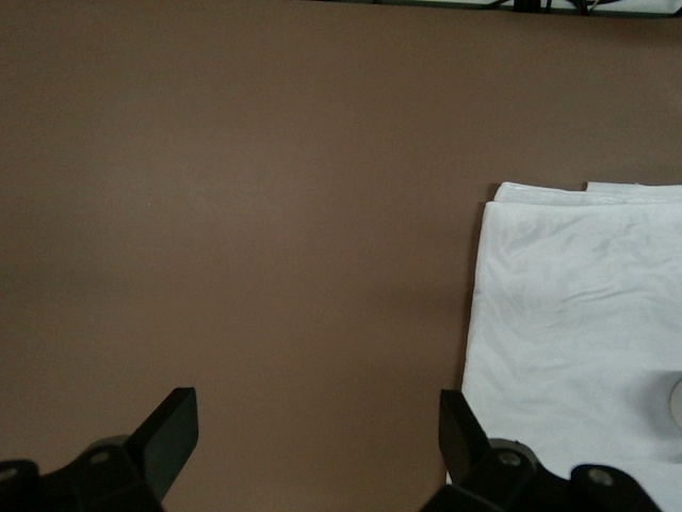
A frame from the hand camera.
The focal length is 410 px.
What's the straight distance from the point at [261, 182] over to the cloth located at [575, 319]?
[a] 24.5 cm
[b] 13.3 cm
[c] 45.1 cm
c
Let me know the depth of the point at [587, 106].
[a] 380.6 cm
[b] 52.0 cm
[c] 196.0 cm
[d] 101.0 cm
b
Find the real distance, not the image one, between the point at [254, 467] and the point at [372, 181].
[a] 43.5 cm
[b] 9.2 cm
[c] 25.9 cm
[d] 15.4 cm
a
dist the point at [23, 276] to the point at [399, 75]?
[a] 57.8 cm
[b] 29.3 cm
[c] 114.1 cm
a
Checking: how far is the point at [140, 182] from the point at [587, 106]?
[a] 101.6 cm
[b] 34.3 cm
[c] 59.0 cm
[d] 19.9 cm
c
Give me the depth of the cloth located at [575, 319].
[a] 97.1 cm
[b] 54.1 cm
b
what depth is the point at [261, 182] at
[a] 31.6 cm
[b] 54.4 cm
b
